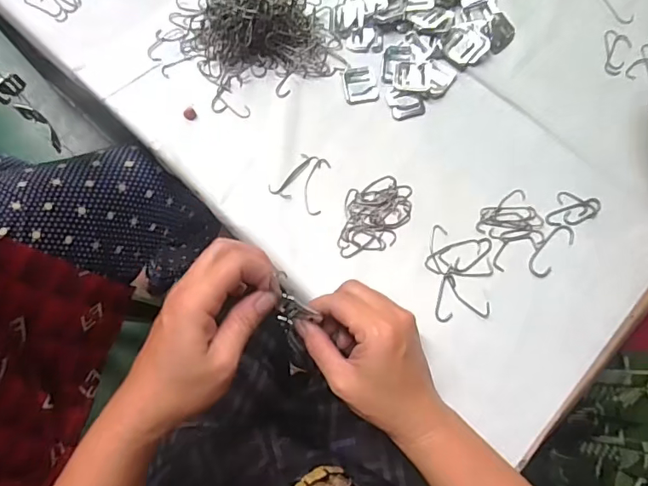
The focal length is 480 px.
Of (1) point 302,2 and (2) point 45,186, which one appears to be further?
(2) point 45,186

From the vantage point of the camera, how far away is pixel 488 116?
1.448 ft

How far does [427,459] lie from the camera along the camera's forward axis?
327mm

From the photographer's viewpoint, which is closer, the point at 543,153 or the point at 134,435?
the point at 134,435

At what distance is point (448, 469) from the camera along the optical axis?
1.059 feet

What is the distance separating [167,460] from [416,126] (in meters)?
0.393

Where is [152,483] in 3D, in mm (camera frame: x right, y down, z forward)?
(-158, 221, 454)

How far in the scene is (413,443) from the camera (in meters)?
0.328

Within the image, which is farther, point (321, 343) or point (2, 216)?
point (2, 216)

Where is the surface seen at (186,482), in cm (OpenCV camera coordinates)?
(-12.5, 21.4, 44.5)

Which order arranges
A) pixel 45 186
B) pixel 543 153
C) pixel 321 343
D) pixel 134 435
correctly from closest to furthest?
pixel 134 435, pixel 321 343, pixel 543 153, pixel 45 186

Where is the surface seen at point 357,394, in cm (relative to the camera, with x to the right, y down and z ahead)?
(2.2, 10.1, 33.1)

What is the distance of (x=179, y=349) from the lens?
0.285 m

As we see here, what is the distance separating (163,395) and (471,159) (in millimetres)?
314

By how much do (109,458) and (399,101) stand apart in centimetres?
35.7

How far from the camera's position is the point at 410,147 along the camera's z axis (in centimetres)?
43.4

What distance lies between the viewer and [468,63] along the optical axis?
45.1 cm

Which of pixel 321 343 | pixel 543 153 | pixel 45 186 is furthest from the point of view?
pixel 45 186

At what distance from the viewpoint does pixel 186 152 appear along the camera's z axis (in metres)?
0.429

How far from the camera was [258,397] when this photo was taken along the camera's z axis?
57.1 centimetres

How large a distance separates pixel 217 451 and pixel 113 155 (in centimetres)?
34.0

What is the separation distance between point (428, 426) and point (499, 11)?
1.279 feet
